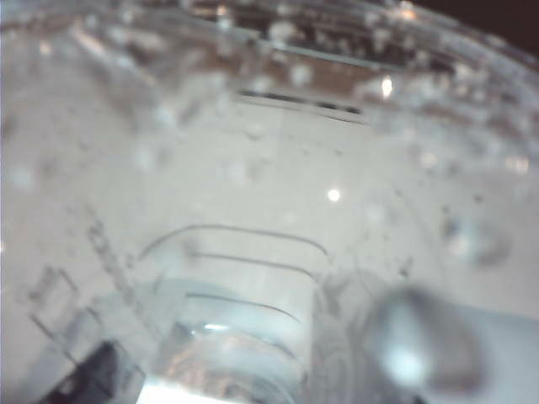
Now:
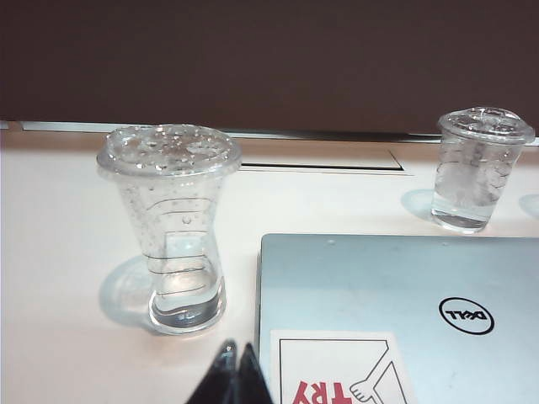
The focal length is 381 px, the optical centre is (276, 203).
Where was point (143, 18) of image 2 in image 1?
out of view
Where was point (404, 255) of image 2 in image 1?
out of view
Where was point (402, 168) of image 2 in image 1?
out of view
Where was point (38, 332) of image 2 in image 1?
out of view
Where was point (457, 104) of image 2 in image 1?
out of view
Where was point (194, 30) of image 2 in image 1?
out of view
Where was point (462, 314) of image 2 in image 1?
out of view
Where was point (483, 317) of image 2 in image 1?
out of view
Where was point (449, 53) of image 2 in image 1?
out of view
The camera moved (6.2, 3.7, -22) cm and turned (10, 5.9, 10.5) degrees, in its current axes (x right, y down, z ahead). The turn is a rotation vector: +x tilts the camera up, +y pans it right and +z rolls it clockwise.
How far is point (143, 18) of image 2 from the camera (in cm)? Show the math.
In image 1: out of view, so can't triangulate
Depth by eye ≈ 61.6 cm
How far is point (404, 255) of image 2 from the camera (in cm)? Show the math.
In image 1: out of view, so can't triangulate
Depth by eye ≈ 37.6 cm
